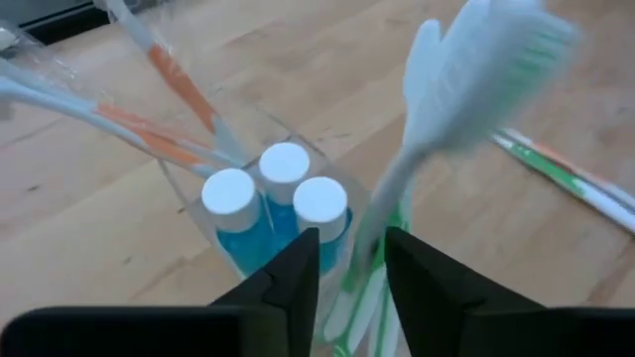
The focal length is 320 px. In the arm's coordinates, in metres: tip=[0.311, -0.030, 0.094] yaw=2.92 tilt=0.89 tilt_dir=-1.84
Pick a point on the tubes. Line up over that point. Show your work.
Tubes: at (283, 183)
Spot straight below the gripper: (326, 301)
Error right in the image ≈ -0.025 m
Error up in the image ≈ 0.027 m
Image right, in the arm's axes = (cos(yaw), sin(yaw)) = (cos(2.92), sin(2.92)) = (-0.976, 0.220)
Image up, in the arm's axes = (-sin(yaw), cos(yaw)) = (-0.220, -0.976)
Move = error right · image right + error up · image up = -0.025 · (-0.976, 0.220) + 0.027 · (-0.220, -0.976) = (0.018, -0.032) m
New position = tip + move = (0.311, -0.030) + (0.018, -0.032) = (0.329, -0.062) m
Length of the move = √(0.018² + (-0.032)²) = 0.037 m
Lined up before moving (within 0.02 m)? 0.037 ≥ 0.02, so no
